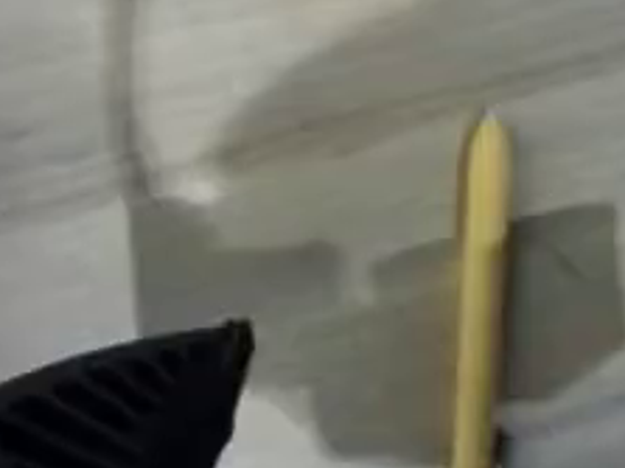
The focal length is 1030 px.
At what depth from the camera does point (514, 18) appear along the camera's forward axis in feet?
0.787

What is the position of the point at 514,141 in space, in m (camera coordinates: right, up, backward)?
(0.049, 0.023, -0.247)

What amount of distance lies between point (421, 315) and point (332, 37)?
0.072 metres

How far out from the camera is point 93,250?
0.857 feet

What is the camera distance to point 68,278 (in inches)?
10.37

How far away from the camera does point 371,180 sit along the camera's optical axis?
25.2 centimetres

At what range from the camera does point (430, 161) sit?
0.250m

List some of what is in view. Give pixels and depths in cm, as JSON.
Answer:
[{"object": "yellowish pen", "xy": [477, 332], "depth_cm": 25.1}]

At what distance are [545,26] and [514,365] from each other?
0.087m

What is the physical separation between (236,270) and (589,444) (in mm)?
104

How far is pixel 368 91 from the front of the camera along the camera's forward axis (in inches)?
9.71

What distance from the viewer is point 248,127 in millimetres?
251

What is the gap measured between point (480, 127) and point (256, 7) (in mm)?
59

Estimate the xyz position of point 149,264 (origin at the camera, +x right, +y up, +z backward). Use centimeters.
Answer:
(-3.9, -0.8, -26.1)

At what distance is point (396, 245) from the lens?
0.256m
